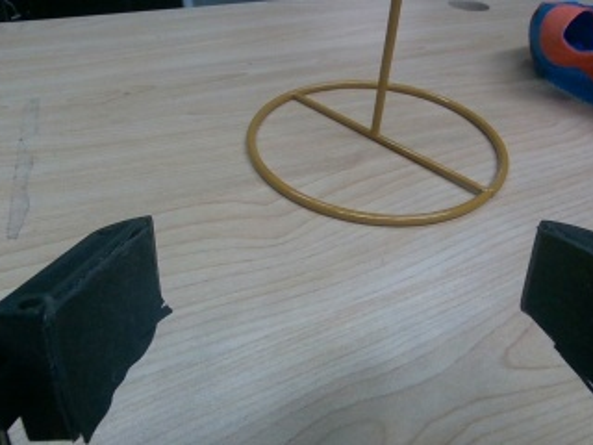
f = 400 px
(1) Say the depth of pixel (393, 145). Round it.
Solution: 25 cm
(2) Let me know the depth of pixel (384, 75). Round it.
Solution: 23 cm
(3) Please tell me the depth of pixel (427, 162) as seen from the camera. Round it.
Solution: 23 cm
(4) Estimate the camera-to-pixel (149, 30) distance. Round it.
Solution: 40 cm
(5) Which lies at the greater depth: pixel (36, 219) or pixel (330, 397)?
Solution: pixel (36, 219)
